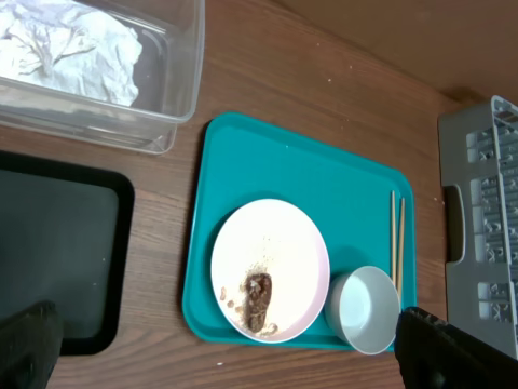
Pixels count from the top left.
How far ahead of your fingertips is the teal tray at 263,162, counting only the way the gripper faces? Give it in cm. Around 41.5 cm to go.
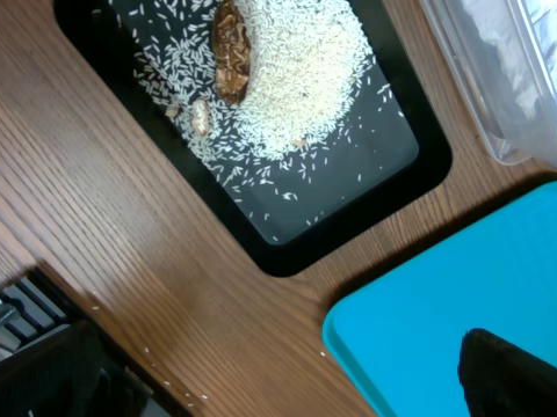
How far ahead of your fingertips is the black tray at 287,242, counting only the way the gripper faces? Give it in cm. Around 23.6 cm to go.
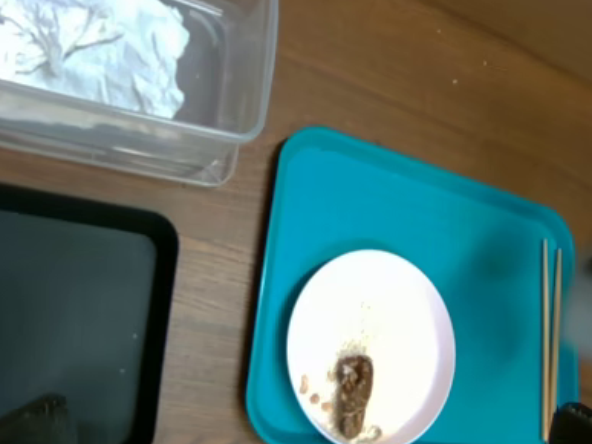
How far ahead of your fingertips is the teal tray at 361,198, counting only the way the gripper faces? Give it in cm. Around 41.5 cm to go.
